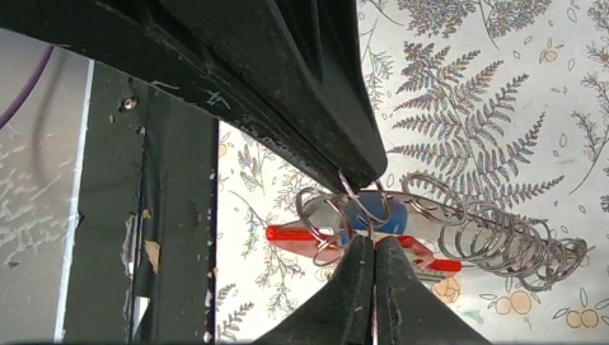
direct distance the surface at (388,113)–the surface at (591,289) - 0.17 m
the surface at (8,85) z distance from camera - 0.54 m
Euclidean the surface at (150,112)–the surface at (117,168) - 0.05 m
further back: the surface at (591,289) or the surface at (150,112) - the surface at (150,112)
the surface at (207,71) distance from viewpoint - 0.12 m
